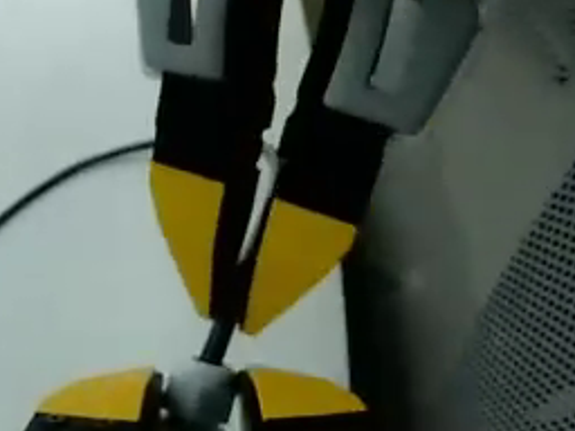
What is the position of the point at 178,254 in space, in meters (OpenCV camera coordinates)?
(-0.027, 0.010, 0.119)

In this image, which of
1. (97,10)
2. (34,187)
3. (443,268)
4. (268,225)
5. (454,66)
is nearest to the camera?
(454,66)

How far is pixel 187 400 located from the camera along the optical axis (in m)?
0.103

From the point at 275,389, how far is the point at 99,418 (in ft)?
0.123

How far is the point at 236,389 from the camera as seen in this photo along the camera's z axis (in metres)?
0.111

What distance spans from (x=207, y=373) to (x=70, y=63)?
0.370m

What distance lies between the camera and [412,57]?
0.088 m

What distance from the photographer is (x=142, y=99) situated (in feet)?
1.129

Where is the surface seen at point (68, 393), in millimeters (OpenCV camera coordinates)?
(-44, 39, 87)

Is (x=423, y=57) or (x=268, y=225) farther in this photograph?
(x=268, y=225)

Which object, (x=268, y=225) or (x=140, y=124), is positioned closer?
(x=268, y=225)

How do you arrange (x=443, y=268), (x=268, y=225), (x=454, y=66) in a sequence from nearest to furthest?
(x=454, y=66), (x=268, y=225), (x=443, y=268)

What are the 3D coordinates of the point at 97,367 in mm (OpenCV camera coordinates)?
(-102, 87, 241)

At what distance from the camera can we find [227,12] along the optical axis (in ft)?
0.312

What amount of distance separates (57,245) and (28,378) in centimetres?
9.1

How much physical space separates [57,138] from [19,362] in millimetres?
179

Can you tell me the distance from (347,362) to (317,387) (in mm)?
137

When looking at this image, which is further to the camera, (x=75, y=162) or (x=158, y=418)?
(x=75, y=162)

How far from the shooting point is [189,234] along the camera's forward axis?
0.116 m

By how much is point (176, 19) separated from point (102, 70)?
312 mm

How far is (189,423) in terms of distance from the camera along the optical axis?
10.1cm

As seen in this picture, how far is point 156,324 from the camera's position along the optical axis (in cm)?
25.2

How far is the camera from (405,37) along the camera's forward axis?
87mm
